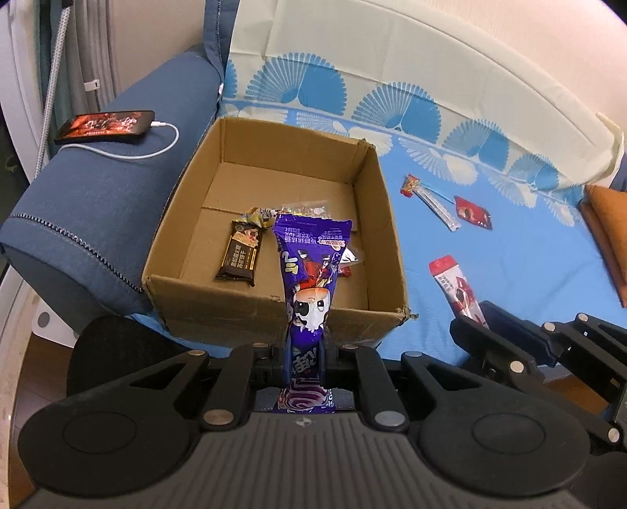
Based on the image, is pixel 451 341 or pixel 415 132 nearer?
pixel 451 341

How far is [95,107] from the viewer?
2.017 ft

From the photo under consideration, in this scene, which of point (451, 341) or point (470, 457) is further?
point (451, 341)

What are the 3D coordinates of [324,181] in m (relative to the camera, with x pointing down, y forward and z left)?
(-0.156, 0.556, -0.035)

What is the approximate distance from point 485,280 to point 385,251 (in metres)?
0.311

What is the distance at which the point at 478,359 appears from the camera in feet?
0.438

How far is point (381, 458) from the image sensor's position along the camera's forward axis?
47mm

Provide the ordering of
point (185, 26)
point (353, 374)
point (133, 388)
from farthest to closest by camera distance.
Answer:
point (185, 26)
point (353, 374)
point (133, 388)

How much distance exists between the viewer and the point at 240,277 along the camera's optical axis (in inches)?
14.83

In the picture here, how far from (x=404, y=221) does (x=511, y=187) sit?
1.855 feet

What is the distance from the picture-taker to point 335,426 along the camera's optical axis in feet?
0.188

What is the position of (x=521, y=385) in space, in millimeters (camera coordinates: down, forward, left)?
(52, 90, -91)

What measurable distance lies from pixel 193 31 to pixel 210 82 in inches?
14.51

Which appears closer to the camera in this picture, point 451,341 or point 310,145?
point 451,341

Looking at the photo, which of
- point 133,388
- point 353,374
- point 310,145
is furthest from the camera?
point 310,145

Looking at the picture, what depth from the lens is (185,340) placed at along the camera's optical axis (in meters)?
0.351

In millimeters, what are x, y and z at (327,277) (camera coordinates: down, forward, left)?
(7, 134, -10)

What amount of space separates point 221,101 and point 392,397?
2.596 feet

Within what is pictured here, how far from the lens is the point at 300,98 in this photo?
705 millimetres

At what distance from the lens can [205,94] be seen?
54.9cm

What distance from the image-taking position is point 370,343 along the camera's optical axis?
13.68 inches

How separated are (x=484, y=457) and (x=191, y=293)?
0.897ft

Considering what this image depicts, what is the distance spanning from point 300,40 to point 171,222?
0.601 meters
